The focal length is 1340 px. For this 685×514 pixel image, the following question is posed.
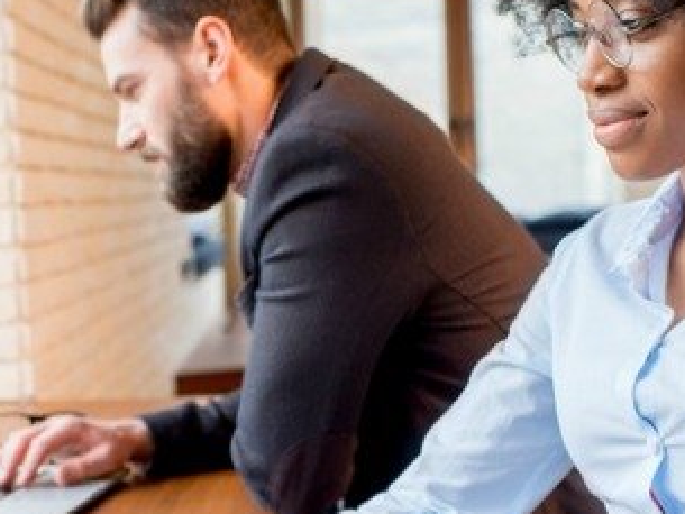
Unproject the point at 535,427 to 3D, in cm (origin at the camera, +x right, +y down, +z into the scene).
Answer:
(17, 15, 121)

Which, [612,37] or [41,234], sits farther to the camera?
[41,234]

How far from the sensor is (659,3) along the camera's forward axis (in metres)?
1.06

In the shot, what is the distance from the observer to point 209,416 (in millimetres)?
1722

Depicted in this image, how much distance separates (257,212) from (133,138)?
1.65 feet

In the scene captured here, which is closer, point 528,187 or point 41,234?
point 41,234

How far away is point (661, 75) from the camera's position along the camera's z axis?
1.05m

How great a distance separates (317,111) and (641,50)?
1.98 ft

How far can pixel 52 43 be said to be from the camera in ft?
8.93

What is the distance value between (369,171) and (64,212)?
1.34 metres

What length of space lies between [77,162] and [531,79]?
3.84 metres

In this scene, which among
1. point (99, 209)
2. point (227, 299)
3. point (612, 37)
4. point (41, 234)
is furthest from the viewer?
point (227, 299)

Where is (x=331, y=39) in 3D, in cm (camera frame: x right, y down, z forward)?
(-6, -105, 657)

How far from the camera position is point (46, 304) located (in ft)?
8.34

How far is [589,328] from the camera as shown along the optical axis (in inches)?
45.4

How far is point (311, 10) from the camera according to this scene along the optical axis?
256 inches

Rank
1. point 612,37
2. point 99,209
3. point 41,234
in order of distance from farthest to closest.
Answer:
point 99,209 → point 41,234 → point 612,37

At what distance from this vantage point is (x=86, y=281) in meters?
2.92

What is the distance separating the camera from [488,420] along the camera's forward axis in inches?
48.1

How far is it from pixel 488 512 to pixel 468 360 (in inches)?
14.3

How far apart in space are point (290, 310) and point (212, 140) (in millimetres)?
513

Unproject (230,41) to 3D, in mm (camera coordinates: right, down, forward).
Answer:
(-159, -303, 1903)
